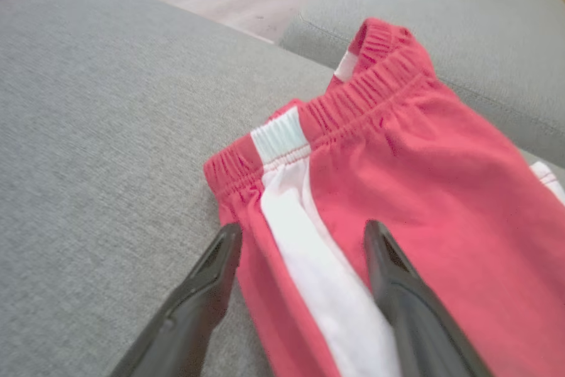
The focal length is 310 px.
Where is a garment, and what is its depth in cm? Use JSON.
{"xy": [380, 151], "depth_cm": 11.5}
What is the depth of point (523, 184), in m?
0.103
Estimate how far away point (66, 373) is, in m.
0.092
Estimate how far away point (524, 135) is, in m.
0.386
